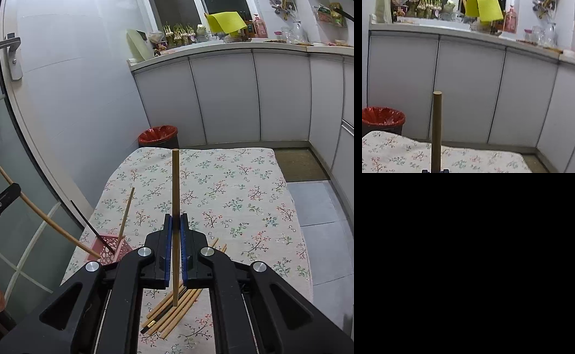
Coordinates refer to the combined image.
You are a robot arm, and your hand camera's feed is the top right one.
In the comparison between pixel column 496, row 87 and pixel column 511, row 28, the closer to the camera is pixel column 496, row 87.
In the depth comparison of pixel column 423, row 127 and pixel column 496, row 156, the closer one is pixel column 496, row 156.
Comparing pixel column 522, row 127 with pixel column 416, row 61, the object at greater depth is pixel column 522, row 127.
